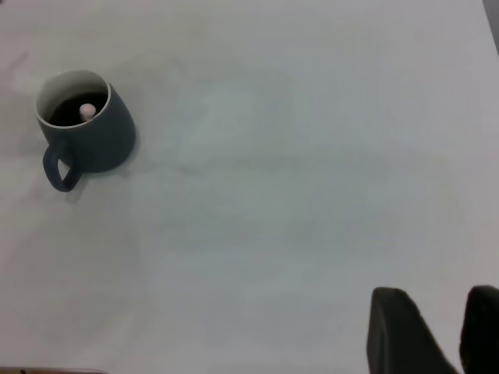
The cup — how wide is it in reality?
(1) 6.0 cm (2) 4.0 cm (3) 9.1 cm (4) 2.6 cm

(3)

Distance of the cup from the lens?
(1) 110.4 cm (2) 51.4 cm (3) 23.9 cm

(2)

